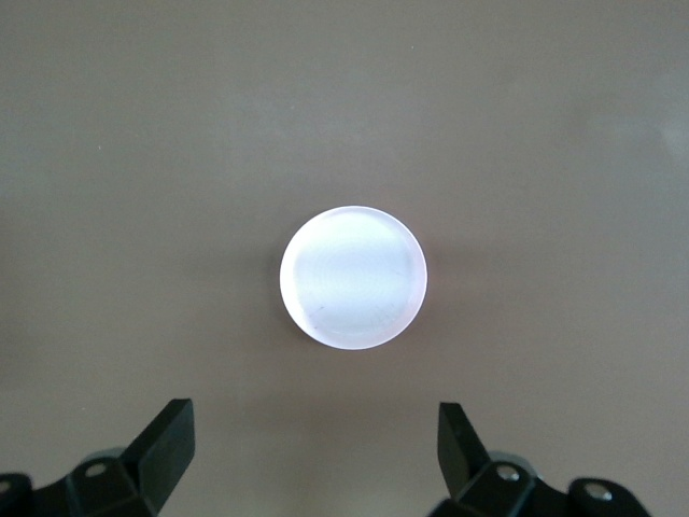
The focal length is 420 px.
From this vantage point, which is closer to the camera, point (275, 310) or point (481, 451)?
point (481, 451)

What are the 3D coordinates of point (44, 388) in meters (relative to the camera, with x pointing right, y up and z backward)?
(-0.408, -0.173, -0.556)

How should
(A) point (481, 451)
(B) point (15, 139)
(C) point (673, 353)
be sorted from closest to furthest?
(A) point (481, 451), (B) point (15, 139), (C) point (673, 353)

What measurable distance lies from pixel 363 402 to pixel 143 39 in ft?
1.740

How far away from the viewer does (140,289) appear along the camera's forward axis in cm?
53.6

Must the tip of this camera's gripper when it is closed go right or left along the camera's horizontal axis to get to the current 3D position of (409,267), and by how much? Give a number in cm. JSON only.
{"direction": "right", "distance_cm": 9.1}

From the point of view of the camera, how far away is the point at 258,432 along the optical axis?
575 millimetres

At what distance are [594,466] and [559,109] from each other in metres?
0.499

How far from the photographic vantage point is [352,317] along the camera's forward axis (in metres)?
0.545

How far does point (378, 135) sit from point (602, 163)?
0.935 feet

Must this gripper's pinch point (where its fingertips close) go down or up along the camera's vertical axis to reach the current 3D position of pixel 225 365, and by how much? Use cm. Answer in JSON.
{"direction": "down", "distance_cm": 8.2}

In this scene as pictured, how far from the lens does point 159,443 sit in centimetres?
12.2

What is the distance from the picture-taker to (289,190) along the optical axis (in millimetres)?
518

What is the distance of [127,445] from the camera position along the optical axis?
1.886 feet

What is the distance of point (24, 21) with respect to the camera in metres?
0.478

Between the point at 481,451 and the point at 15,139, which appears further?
the point at 15,139

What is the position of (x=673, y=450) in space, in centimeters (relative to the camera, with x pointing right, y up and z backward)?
(46.7, -27.3, -59.2)

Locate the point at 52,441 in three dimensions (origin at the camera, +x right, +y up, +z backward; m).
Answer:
(-0.408, -0.250, -0.571)

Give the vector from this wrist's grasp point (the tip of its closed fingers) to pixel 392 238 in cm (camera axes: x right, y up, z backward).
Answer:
(6.8, 8.7, -36.2)

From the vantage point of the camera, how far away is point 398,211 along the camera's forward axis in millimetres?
525

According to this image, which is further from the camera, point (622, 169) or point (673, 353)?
point (673, 353)

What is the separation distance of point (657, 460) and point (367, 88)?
2.150 ft

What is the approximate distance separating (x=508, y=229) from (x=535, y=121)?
0.137 m

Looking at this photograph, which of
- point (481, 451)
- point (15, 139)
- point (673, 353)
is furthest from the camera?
point (673, 353)

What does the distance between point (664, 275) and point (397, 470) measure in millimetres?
450

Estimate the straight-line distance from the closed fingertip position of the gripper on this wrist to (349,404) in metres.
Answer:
0.430

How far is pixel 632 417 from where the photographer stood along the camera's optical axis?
0.582m
